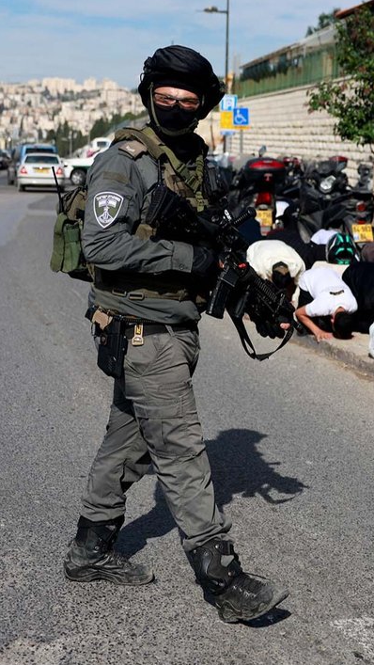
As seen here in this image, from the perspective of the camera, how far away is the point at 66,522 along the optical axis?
482 cm

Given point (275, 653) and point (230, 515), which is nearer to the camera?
point (275, 653)

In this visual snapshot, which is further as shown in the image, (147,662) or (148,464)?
(148,464)

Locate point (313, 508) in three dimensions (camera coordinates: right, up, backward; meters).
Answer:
(0.62, -0.87, -5.12)

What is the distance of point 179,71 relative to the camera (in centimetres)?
365

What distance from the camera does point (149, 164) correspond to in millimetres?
3672

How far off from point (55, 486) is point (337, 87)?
11.2 meters

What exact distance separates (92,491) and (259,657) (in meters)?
0.94

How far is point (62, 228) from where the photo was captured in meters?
3.92

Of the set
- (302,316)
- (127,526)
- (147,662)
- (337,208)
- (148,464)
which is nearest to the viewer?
(147,662)

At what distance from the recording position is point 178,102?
145 inches

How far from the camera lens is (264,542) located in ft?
15.2

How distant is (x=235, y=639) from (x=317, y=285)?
5.85 metres

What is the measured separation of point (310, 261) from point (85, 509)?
7.55 metres

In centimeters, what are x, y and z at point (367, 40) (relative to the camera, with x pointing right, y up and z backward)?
(258, 415, -1474)

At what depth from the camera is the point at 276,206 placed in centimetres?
1555

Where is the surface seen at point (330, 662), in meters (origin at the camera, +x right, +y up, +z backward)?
(0.48, -1.11, -3.48)

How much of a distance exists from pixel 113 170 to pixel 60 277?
33.7 feet

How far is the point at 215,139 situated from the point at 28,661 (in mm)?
74816

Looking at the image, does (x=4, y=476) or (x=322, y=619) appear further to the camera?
(x=4, y=476)

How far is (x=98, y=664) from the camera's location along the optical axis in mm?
3440

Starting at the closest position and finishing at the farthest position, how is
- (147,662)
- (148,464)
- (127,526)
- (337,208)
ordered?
(147,662) → (148,464) → (127,526) → (337,208)

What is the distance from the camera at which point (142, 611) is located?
12.7 ft
